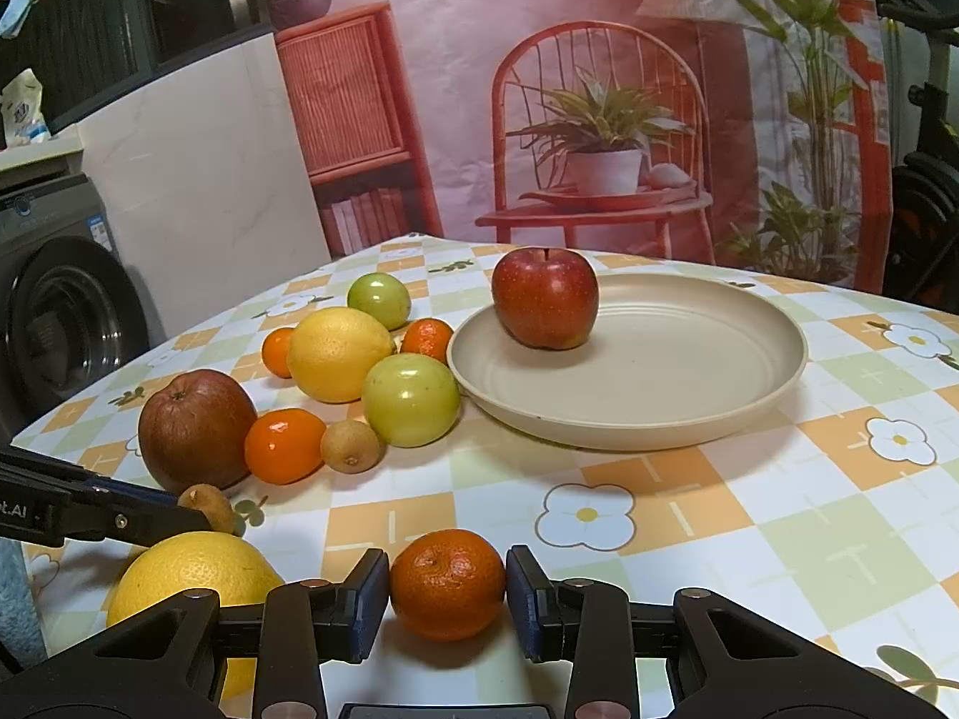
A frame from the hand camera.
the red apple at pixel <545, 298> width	62 mm.
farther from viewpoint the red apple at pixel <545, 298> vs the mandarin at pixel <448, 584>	The red apple.
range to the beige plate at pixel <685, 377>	262 mm.
